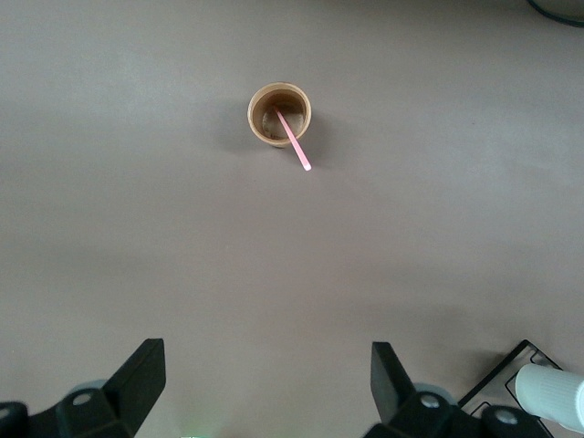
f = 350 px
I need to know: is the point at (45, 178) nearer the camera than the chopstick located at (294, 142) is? nope
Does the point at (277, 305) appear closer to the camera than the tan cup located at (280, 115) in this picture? nope
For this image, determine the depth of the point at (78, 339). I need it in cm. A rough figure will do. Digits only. 65
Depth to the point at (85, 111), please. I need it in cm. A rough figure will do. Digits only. 58
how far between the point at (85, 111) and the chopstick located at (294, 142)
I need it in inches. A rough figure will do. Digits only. 15
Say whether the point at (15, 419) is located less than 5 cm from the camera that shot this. nope
